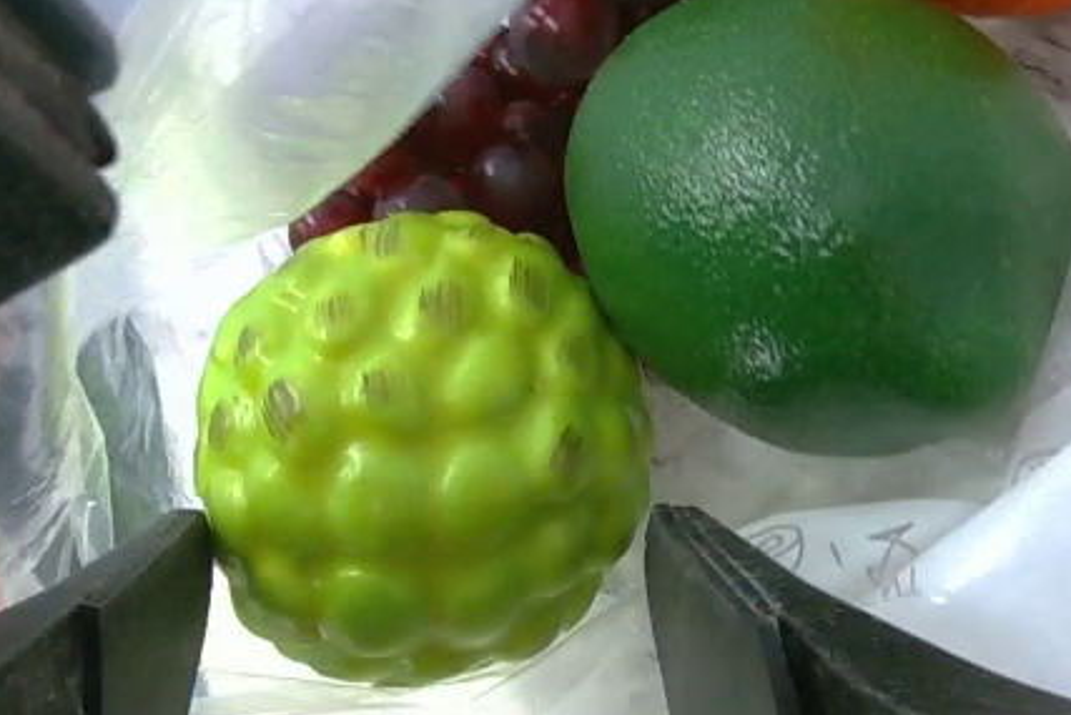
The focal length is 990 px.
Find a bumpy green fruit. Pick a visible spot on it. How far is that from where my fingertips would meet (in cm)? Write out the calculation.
Where the fingertips would meet: pixel (428, 522), depth ≈ 14.9 cm
Bumpy green fruit: pixel (420, 447), depth ≈ 12.9 cm
Forward = object depth - fingertip depth = 12.9 - 14.9 = -2.0 cm
Right of the fingertips ≈ 0.0 cm
Down from the fingertips ≈ -1.2 cm
Total distance = √(forward² + right² + down²) = √((-2.0)² + 0.0² + (-1.2)²) = 2.3 cm
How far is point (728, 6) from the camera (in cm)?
14.0
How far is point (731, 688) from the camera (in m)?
0.10
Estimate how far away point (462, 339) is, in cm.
13.3
